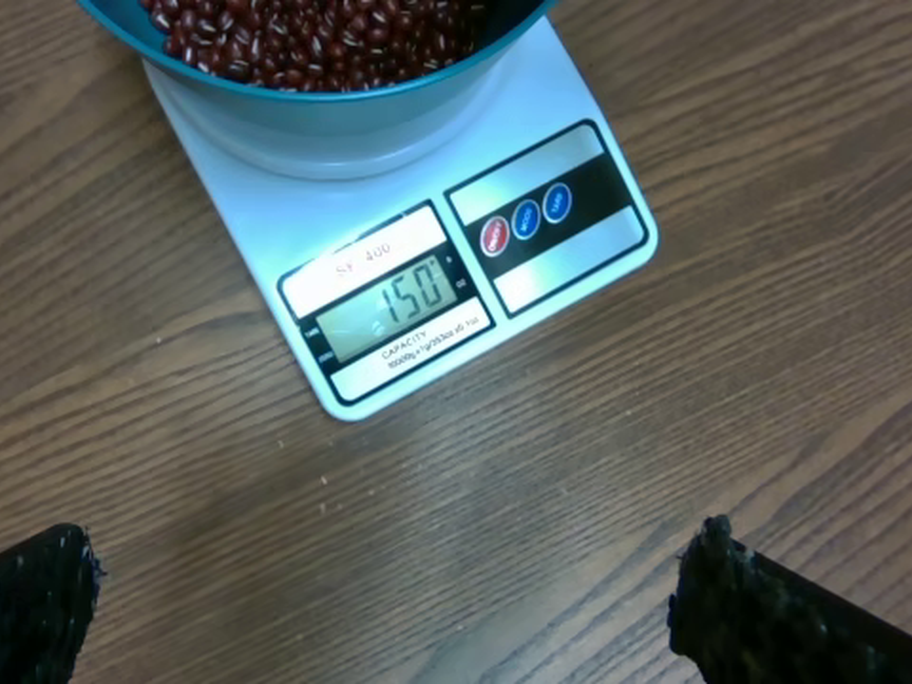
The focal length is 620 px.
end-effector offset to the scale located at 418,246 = right: 0.9 centimeters, up: 0.2 centimeters, forward: 15.9 centimeters
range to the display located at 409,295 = 23.7 centimeters
